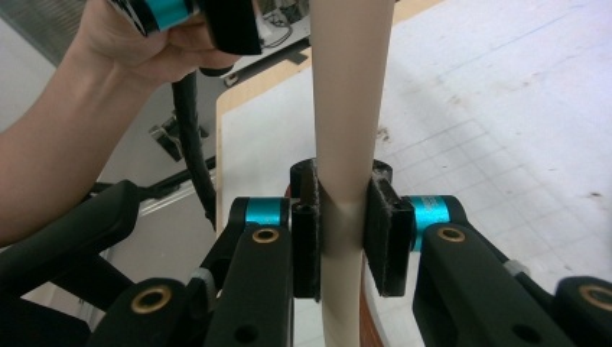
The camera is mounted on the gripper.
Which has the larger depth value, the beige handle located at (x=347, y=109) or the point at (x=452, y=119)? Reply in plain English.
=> Given the beige handle located at (x=347, y=109) and the point at (x=452, y=119), the farther one from the lens is the point at (x=452, y=119).
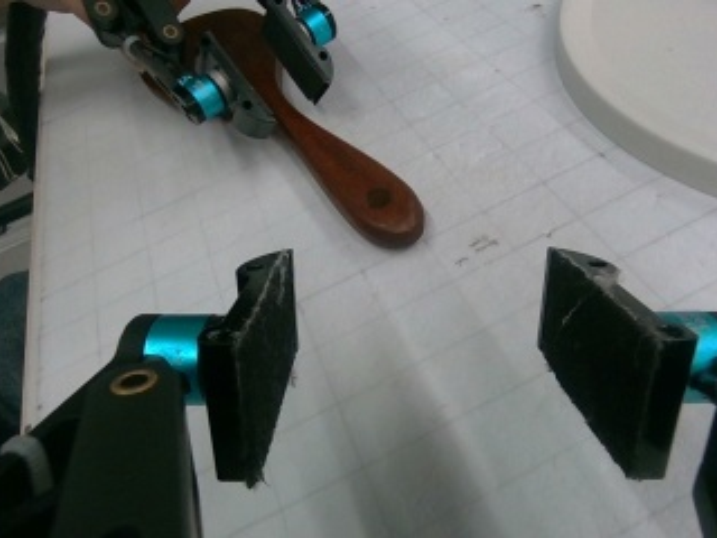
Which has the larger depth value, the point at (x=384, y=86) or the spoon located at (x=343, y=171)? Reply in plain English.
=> Given the point at (x=384, y=86) and the spoon located at (x=343, y=171), the farther one from the lens is the point at (x=384, y=86).
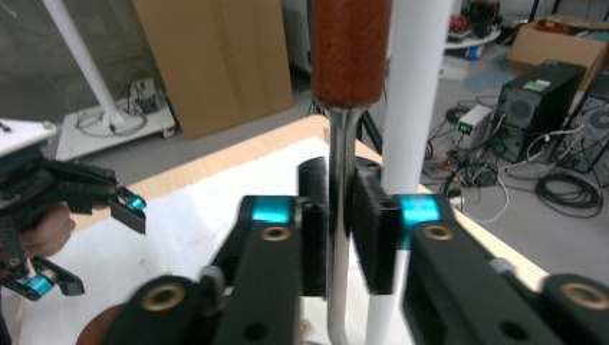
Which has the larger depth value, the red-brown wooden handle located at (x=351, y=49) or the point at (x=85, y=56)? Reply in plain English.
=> Given the red-brown wooden handle located at (x=351, y=49) and the point at (x=85, y=56), the farther one from the lens is the point at (x=85, y=56).
